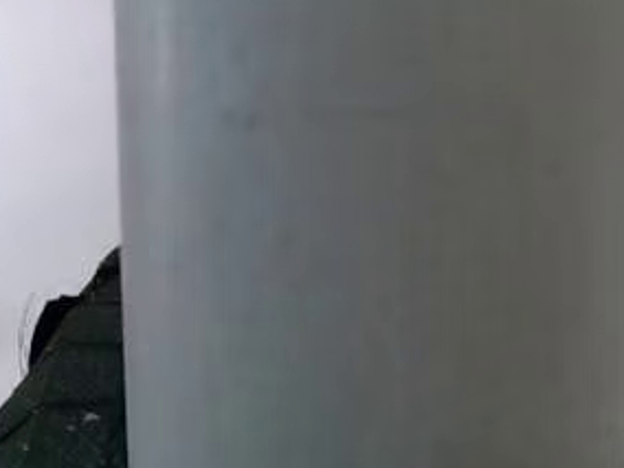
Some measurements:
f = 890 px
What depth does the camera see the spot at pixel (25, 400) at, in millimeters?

71 mm

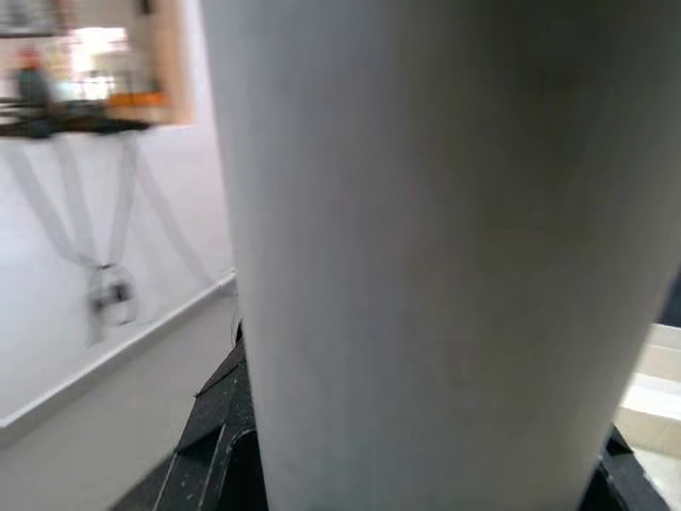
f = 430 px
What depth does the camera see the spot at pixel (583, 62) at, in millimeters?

42 mm

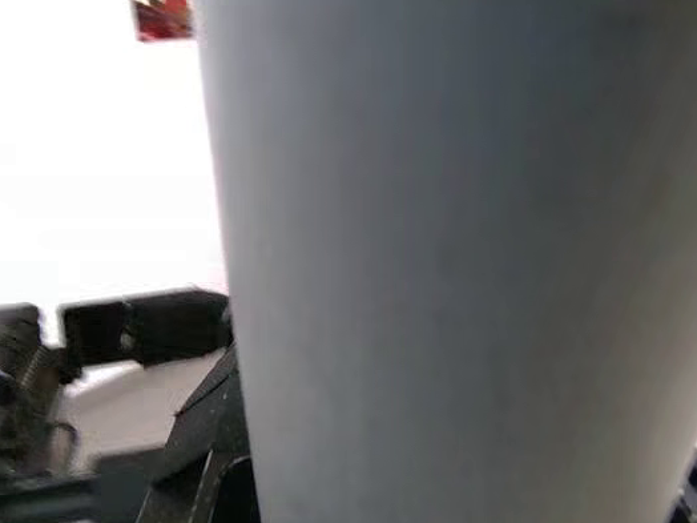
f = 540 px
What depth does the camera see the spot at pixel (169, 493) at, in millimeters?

65 mm

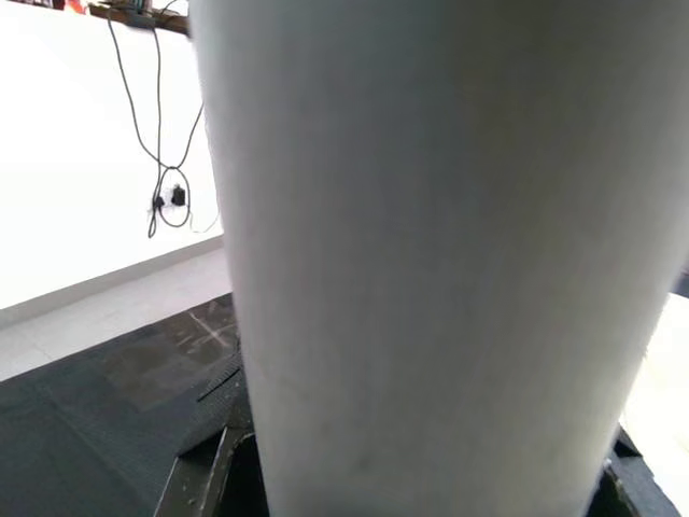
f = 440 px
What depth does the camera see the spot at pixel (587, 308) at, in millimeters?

48 mm

